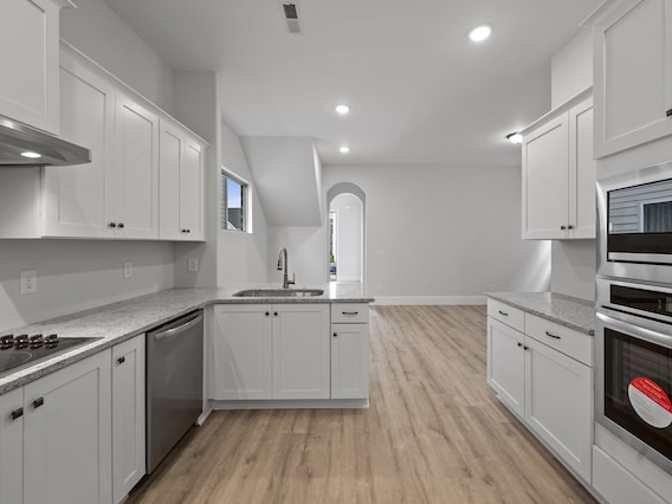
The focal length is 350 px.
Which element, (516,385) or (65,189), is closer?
(65,189)

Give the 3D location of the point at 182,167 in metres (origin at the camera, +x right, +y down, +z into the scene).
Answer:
(-1.25, -0.69, 2.94)

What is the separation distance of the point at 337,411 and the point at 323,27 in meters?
2.95

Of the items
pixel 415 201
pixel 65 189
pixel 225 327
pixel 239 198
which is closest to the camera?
pixel 65 189

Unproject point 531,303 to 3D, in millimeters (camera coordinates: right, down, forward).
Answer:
(1392, 365, 2437)

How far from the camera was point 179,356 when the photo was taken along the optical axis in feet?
7.37

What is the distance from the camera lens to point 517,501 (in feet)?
5.85

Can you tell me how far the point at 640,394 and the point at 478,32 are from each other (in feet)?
8.39

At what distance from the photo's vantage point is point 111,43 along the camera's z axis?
2.53 meters

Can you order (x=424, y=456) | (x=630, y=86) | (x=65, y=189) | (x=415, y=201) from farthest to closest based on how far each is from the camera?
(x=415, y=201) > (x=424, y=456) > (x=65, y=189) > (x=630, y=86)

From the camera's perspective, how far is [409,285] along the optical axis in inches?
289

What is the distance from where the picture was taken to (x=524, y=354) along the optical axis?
7.67ft

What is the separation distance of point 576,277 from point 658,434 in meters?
1.50

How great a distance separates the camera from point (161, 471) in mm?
2097

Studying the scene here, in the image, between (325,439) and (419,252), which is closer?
(325,439)

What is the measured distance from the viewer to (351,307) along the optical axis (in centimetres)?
274

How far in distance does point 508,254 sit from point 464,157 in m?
2.33

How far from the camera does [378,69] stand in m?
3.25

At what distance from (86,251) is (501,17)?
318cm

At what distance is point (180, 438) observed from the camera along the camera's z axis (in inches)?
89.3

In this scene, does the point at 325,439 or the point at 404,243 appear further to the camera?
the point at 404,243

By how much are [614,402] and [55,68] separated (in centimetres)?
284

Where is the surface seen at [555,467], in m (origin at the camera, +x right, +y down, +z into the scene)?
(1.31, 1.28, 2.04)
